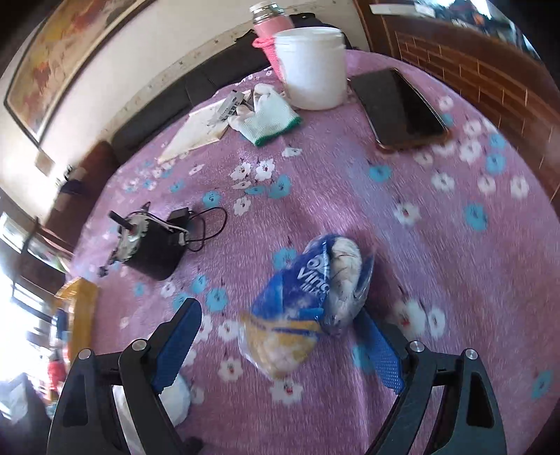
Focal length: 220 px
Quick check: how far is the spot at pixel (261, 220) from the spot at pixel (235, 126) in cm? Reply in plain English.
The spot at pixel (235, 126) lies at a distance from the spot at pixel (261, 220) of about 19.2cm.
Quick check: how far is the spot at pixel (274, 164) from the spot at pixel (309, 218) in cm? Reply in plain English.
The spot at pixel (309, 218) lies at a distance from the spot at pixel (274, 164) of about 7.9cm.
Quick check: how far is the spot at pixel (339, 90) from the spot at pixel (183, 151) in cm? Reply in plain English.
The spot at pixel (183, 151) lies at a distance from the spot at pixel (339, 90) of about 29.1cm.
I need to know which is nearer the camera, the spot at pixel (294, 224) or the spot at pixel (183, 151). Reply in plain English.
In the comparison between the spot at pixel (294, 224) and the spot at pixel (183, 151), the closer to the camera is the spot at pixel (294, 224).
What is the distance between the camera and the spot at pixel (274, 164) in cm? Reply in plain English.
Seen from the camera, the spot at pixel (274, 164) lies at a depth of 20.6cm.
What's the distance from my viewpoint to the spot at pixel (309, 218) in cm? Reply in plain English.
The depth of the spot at pixel (309, 218) is 16.3cm.
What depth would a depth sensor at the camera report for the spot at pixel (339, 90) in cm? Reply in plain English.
The camera sees the spot at pixel (339, 90) at a depth of 21.1cm.
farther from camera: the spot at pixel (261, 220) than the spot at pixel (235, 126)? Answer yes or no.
No
